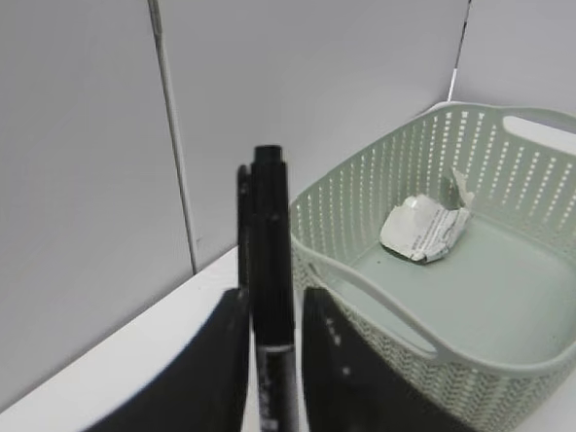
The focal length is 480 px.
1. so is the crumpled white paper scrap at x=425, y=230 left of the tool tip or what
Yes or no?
no
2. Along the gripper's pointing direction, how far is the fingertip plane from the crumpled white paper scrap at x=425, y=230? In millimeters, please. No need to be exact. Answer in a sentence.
In the pointing direction, the distance still to close between the jaws and the crumpled white paper scrap at x=425, y=230 is 218 millimetres.
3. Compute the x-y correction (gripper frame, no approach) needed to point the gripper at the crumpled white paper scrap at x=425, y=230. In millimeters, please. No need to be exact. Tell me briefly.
It's 114 millimetres right and 77 millimetres down.
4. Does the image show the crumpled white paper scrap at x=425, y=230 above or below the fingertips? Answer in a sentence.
The crumpled white paper scrap at x=425, y=230 appears above the fingertips in the image.
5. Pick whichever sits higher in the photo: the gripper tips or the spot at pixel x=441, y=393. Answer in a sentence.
The gripper tips are higher in the photo.
